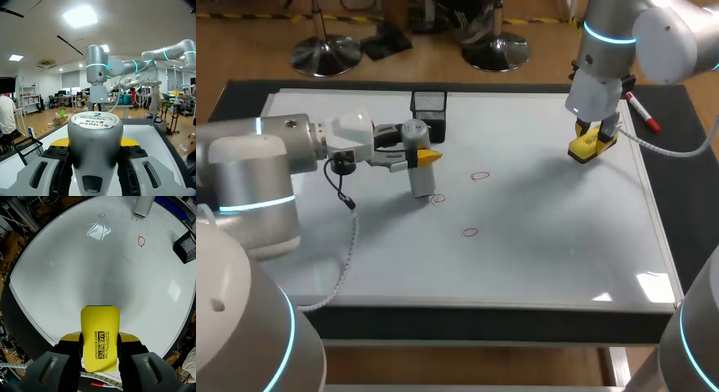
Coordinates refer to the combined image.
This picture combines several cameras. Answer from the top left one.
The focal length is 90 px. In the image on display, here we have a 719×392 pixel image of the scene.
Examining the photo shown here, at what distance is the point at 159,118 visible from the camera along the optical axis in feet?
5.547

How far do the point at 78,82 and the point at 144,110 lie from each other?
423.1cm

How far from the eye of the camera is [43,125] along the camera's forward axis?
232.1 centimetres

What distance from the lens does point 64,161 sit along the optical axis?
0.054m

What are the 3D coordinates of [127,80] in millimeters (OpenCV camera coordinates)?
(836, -490, 2353)

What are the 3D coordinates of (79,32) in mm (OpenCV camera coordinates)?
(-492, -1819, 1863)

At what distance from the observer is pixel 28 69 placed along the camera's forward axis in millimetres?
3496

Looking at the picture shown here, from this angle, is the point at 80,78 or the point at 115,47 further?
the point at 80,78

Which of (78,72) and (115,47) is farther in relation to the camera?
(78,72)

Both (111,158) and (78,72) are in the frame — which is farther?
(78,72)

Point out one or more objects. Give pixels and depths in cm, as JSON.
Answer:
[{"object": "probe", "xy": [94, 143], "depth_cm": 6.0}]

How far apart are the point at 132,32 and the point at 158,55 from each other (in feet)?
6.902

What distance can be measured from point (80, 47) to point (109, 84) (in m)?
2.793

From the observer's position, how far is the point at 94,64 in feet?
1.198

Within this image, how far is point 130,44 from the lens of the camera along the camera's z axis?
2558mm

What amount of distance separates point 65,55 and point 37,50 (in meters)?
1.296

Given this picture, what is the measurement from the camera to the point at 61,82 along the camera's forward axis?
5.742 meters

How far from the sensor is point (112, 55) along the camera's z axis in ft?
11.840
